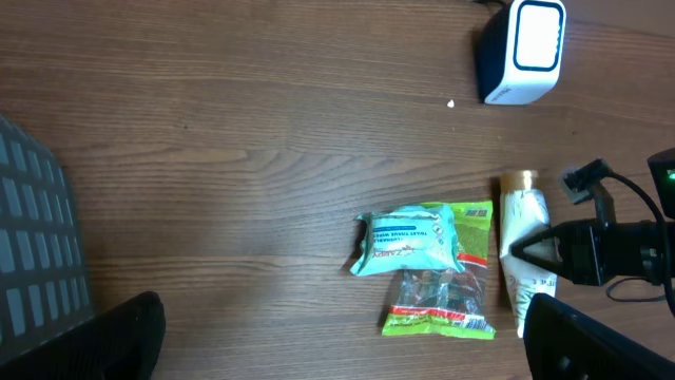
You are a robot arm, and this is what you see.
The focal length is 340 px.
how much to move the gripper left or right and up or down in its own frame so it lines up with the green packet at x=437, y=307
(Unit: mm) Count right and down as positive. [116, 231]
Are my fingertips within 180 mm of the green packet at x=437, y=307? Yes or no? No.
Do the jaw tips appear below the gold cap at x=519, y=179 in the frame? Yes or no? Yes.
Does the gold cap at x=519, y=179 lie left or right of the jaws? right
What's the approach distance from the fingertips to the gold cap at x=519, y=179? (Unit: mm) 339
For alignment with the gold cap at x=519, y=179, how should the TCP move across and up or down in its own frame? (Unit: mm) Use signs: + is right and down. [236, 112]
